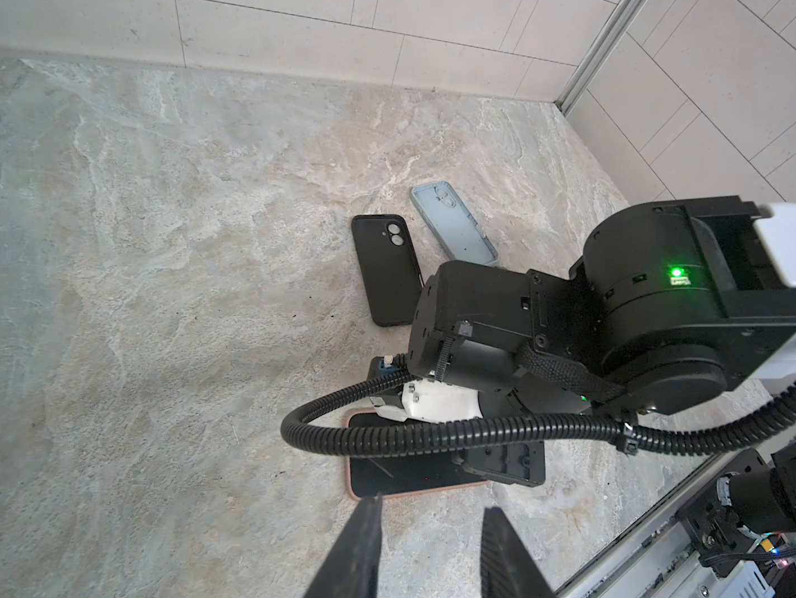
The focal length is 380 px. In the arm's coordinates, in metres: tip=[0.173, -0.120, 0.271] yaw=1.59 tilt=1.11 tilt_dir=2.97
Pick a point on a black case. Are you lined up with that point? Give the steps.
Black case: pixel (384, 267)
Going straight down, the gripper lands at: (306, 562)
Error right in the picture ≈ 0.043 m
Error up in the picture ≈ 0.285 m
Picture right, in the arm's axes = (cos(yaw), sin(yaw)) = (cos(1.59), sin(1.59)) = (-0.019, 1.000)
Picture up, in the arm's axes = (-sin(yaw), cos(yaw)) = (-1.000, -0.019)
Move = error right · picture right + error up · picture up = 0.043 · (-0.019, 1.000) + 0.285 · (-1.000, -0.019) = (-0.286, 0.038) m
Goal = tip + move = (0.173, -0.120) + (-0.286, 0.038) = (-0.113, -0.082) m
Distance to move = √((-0.286)² + 0.038²) = 0.289 m
Lined up (within 0.02 m)? 0.289 ≥ 0.02, so no
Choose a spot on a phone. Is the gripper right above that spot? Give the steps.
Phone: pixel (404, 475)
Going straight down, the gripper lands at: (306, 562)
Error right in the picture ≈ 0.078 m
Error up in the picture ≈ 0.065 m
Picture right, in the arm's axes = (cos(yaw), sin(yaw)) = (cos(1.59), sin(1.59)) = (-0.019, 1.000)
Picture up, in the arm's axes = (-sin(yaw), cos(yaw)) = (-1.000, -0.019)
Move = error right · picture right + error up · picture up = 0.078 · (-0.019, 1.000) + 0.065 · (-1.000, -0.019) = (-0.066, 0.077) m
Goal = tip + move = (0.173, -0.120) + (-0.066, 0.077) = (0.107, -0.043) m
Distance to move = √((-0.066)² + 0.077²) = 0.101 m
Lined up (within 0.02 m)? 0.101 ≥ 0.02, so no
